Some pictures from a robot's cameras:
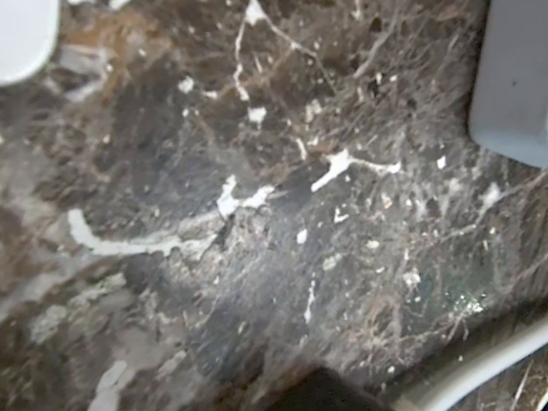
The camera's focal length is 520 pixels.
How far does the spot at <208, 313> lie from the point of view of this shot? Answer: 11.9 centimeters
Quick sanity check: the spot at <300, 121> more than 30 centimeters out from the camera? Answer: No
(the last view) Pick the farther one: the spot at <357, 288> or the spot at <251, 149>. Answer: The spot at <357, 288>
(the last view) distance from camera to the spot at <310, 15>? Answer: 12.5 centimeters
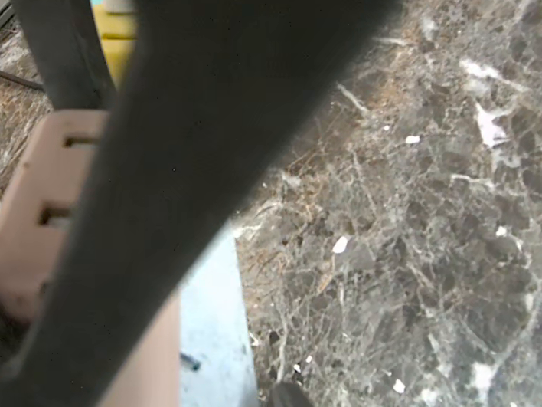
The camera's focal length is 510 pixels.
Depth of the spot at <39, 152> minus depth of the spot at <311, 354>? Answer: -13.9 centimeters
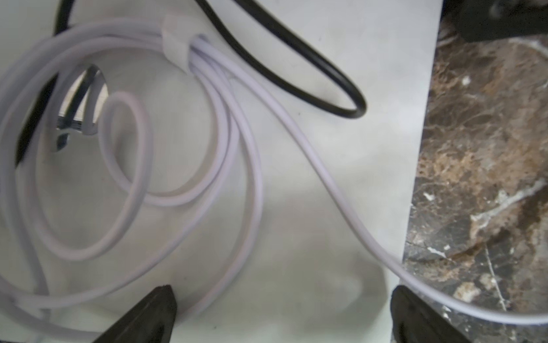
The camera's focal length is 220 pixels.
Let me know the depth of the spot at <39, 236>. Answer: 9.8 centimeters
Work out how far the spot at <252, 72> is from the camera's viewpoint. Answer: 9.5 centimeters
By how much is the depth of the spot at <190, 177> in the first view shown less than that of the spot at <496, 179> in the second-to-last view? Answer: 12.6 centimeters
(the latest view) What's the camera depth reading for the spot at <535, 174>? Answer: 11.0 centimeters
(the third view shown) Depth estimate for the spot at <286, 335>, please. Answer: 10.4 centimeters
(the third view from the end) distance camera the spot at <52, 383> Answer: 10.1 centimeters
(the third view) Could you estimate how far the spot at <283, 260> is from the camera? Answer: 10.1 centimeters
